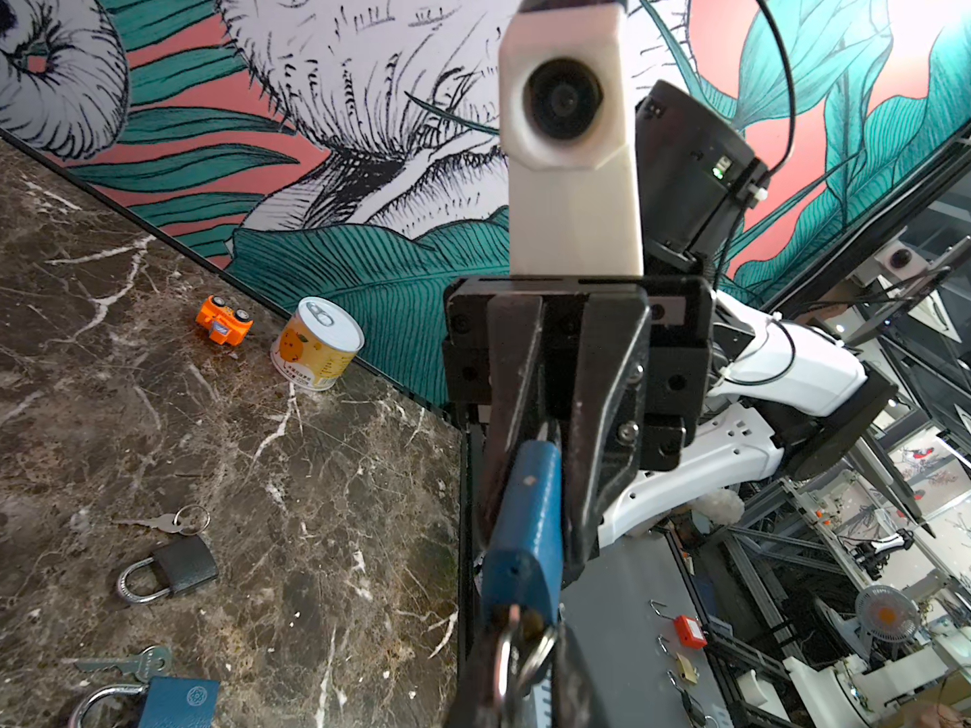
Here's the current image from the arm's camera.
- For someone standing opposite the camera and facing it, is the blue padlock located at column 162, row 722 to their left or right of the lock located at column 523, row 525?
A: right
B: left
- A
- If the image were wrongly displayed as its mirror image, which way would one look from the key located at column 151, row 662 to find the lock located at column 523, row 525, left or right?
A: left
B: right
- A
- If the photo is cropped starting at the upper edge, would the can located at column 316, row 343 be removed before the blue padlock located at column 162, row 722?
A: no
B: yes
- B
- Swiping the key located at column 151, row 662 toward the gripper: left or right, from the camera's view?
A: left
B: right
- B
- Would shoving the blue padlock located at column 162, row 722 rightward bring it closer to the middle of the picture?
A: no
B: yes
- B
